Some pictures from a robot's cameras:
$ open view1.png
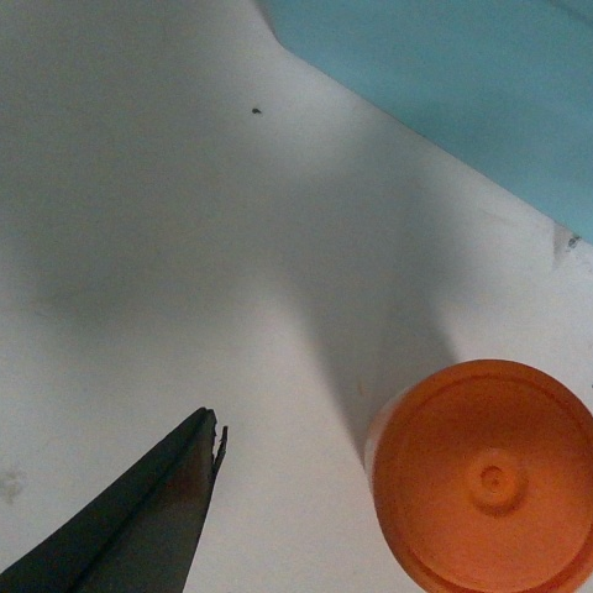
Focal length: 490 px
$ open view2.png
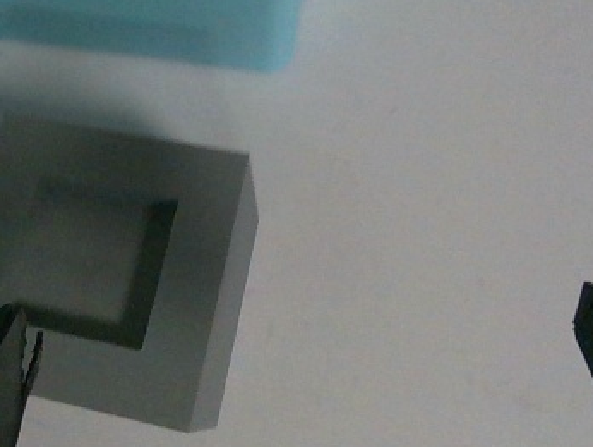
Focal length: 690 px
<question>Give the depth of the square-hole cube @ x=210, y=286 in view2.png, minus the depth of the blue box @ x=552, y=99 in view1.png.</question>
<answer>3 inches</answer>
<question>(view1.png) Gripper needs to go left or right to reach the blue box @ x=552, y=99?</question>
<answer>right</answer>
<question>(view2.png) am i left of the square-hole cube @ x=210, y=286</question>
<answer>no</answer>
